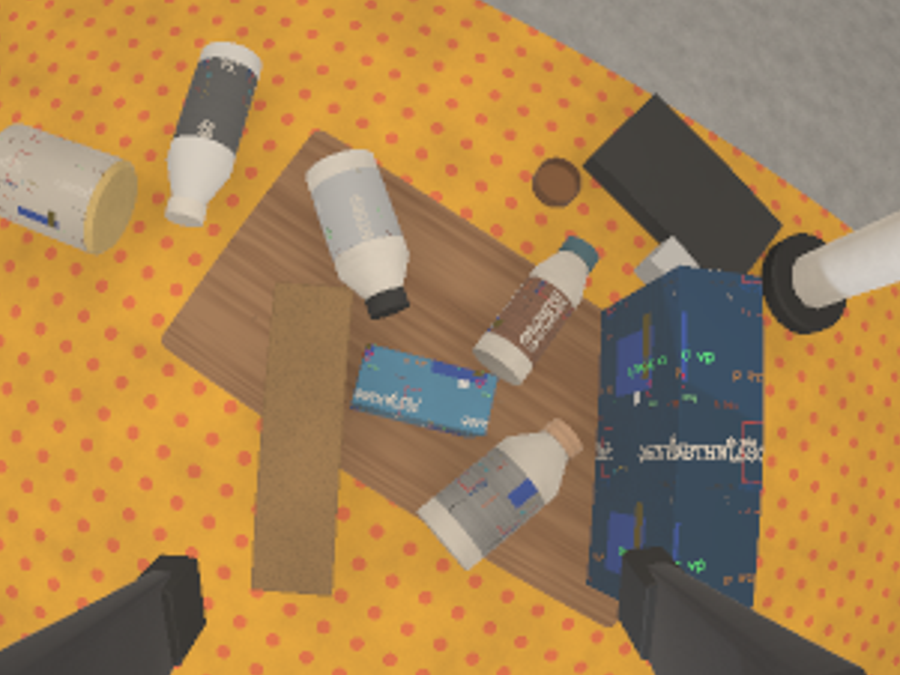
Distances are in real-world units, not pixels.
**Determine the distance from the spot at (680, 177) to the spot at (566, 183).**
roughly 98 mm

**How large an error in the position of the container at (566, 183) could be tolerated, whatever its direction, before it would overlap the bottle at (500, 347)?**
roughly 33 mm

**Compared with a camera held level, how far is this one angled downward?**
roughly 77 deg

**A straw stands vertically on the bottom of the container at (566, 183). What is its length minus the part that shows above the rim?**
roughly 12 mm

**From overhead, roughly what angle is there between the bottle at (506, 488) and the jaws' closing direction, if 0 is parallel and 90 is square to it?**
roughly 37 deg

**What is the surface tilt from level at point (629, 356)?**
roughly 90 deg

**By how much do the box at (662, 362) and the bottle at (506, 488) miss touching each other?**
roughly 22 mm

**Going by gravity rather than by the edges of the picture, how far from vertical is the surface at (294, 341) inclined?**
roughly 90 deg

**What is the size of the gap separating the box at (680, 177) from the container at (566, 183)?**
roughly 13 mm

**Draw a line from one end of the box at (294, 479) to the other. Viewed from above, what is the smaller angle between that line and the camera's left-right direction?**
roughly 87 deg

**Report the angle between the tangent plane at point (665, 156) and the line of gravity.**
roughly 90 deg

